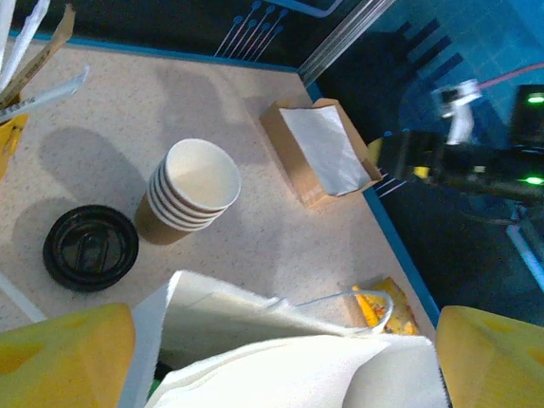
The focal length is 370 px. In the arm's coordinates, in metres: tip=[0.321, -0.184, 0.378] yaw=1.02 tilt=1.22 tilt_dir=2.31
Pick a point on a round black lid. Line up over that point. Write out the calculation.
Round black lid: at (92, 244)
Spot straight below the gripper: (142, 381)
Offset right in the image ≈ -0.012 m
Offset up in the image ≈ 0.165 m
Image right, in the arm's axes = (cos(yaw), sin(yaw)) = (cos(1.02), sin(1.02)) = (0.523, 0.852)
Image up, in the arm's axes = (-sin(yaw), cos(yaw)) = (-0.852, 0.523)
Move = offset right · image right + offset up · image up = -0.012 · (0.523, 0.852) + 0.165 · (-0.852, 0.523) = (-0.147, 0.076) m
New position = tip + move = (0.321, -0.184) + (-0.147, 0.076) = (0.174, -0.108) m
Distance to move = √((-0.147)² + 0.076²) = 0.165 m
Lined up before the move (within 0.02 m)? 0.165 ≥ 0.02, so no
